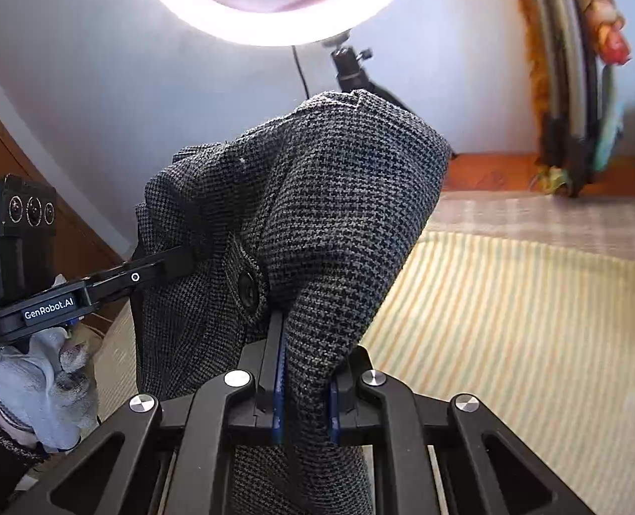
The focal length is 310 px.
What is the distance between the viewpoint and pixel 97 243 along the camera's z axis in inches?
55.26

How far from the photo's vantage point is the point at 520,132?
0.930ft

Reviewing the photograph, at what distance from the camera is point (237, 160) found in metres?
0.12

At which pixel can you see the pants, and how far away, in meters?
(322, 204), 0.094 meters

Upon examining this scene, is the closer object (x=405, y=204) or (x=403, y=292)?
(x=405, y=204)

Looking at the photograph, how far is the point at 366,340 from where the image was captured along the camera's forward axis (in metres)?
0.26

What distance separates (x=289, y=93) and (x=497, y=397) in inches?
16.91

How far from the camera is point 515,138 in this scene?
0.29 m

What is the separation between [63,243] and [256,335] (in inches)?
64.59

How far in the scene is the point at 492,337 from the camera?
0.697ft

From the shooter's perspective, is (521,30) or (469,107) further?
(469,107)

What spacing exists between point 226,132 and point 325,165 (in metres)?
0.49

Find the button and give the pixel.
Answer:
(247, 293)

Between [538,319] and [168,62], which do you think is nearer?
[538,319]

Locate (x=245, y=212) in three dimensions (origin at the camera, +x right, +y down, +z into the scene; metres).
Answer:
(-0.028, -0.018, 0.119)

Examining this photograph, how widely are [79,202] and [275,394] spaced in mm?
1735

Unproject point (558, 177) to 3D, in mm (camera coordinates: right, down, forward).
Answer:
(276, -85, 263)

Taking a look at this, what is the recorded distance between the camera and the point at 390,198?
9.2 centimetres

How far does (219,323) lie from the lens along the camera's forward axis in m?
0.13
